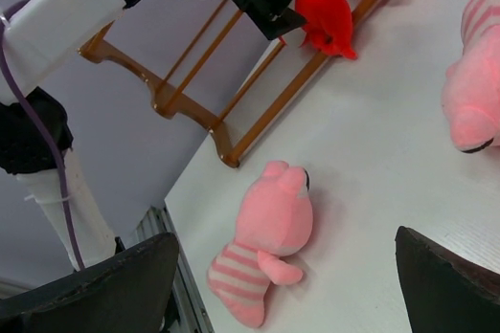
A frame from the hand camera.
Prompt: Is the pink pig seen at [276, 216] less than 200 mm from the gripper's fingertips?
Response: Nope

